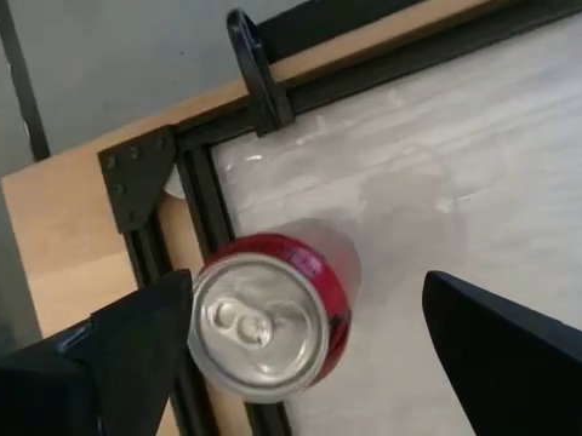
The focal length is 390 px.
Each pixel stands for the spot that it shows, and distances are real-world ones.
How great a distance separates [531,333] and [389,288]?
7.05 inches

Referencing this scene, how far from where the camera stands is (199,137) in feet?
0.825

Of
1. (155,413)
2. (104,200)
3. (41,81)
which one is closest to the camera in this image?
(155,413)

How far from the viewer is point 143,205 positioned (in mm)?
257

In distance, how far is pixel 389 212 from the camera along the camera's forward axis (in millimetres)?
245

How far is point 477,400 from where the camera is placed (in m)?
0.085

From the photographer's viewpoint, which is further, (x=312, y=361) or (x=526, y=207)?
(x=526, y=207)

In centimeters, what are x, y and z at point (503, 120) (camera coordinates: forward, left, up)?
(22.9, -11.9, 5.5)

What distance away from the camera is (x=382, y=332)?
25.0cm

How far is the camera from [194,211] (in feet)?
0.832

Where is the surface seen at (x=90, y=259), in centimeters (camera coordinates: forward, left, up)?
(29.6, 15.8, -3.3)

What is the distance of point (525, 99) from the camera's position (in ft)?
0.742

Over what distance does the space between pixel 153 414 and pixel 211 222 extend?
0.181m

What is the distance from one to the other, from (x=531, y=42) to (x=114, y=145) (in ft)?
0.848

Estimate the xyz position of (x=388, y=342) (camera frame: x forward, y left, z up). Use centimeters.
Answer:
(24.9, -6.0, -7.8)

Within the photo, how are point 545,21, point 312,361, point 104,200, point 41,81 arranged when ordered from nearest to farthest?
point 312,361 < point 545,21 < point 104,200 < point 41,81

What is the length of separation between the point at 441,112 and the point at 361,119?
4.5 centimetres

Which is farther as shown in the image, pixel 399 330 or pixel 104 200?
pixel 104 200

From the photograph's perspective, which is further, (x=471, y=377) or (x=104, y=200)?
(x=104, y=200)

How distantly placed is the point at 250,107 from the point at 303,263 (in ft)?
0.414

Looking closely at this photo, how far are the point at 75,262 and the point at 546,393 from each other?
0.316 meters

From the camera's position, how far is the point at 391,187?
9.63 inches

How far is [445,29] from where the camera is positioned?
0.222 meters
